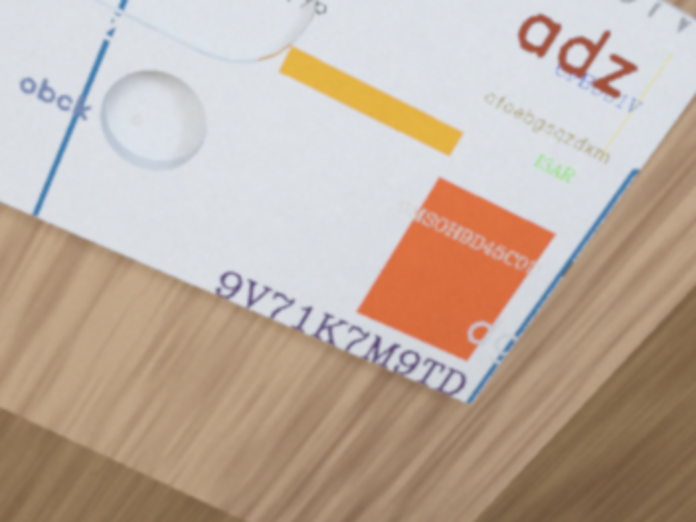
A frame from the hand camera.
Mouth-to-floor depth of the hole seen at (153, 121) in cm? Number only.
0.7
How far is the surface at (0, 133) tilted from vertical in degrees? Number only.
90
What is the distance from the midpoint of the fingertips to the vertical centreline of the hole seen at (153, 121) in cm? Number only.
3.7
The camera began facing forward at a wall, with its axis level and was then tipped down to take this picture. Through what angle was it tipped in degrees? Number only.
62
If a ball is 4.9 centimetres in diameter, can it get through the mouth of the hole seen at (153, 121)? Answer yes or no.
no
